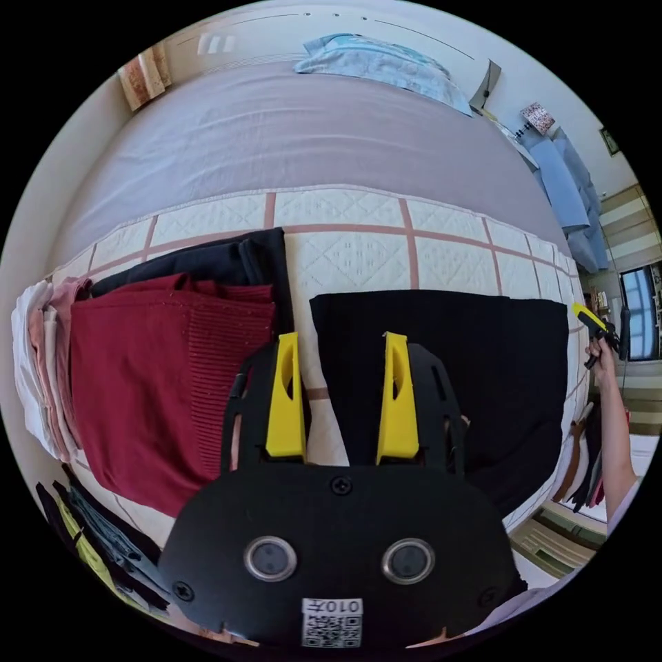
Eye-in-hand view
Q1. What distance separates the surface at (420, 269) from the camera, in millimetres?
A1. Estimated at 244 mm.

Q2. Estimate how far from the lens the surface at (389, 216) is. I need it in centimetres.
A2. Somewhere near 23.6 cm.

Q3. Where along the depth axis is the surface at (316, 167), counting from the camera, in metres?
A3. Close to 0.251 m.

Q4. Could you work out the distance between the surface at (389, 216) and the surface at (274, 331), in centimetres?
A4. approx 22.1 cm

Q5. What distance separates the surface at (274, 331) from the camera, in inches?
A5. 7.3 in from the camera.

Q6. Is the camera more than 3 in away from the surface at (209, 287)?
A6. yes

